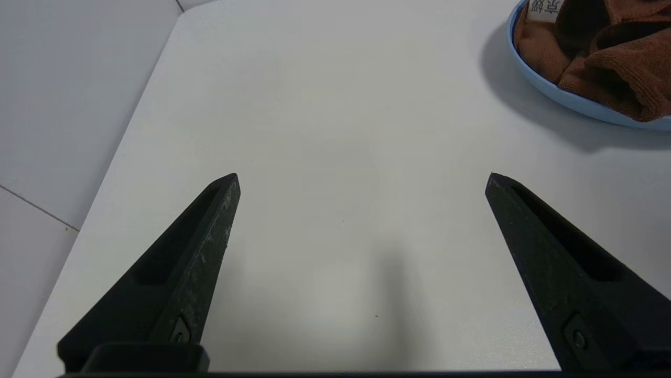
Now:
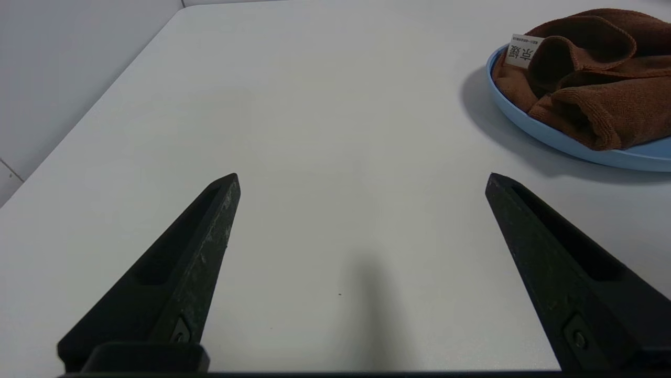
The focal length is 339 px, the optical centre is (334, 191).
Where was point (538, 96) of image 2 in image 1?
[569, 58]
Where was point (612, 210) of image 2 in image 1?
[665, 184]
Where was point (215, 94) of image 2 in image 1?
[227, 106]
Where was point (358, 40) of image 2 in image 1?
[363, 14]
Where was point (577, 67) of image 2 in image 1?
[615, 20]
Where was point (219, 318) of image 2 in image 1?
[267, 349]
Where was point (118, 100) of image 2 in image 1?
[139, 128]
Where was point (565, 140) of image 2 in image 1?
[603, 110]
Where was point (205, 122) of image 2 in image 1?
[222, 140]
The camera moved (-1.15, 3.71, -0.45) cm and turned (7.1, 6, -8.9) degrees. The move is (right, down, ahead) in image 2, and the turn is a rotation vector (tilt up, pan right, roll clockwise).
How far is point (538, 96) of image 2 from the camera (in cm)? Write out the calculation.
Match in image 1: (569, 58)
Lens distortion: small
Corrected for the turn = (569, 58) rotated by (-7.1, -6, 8.9) degrees = (526, 142)
Disparity in y = 142 - 96 = 46 px
Pixels from centre = 142 - 191 = -49 px
Depth = (focal length * move down - pixels from centre * move ahead) / disparity = (339 * 3.71 - (-49) * (-0.45)) / 46 = (1257.69 - 22.05) / 46 = 1235.64 / 46 = 26.9 cm
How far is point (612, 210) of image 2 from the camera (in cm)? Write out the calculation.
Match in image 1: (665, 184)
Lens distortion: small
Corrected for the turn = (665, 184) rotated by (-7.1, -6, 8.9) degrees = (600, 270)
Disparity in y = 270 - 210 = 60 px
Pixels from centre = 270 - 191 = 79 px
Depth = (focal length * move down - pixels from centre * move ahead) / disparity = (339 * 3.71 - 79 * (-0.45)) / 60 = (1257.69 - (-35.55)) / 60 = 1293.24 / 60 = 21.6 cm
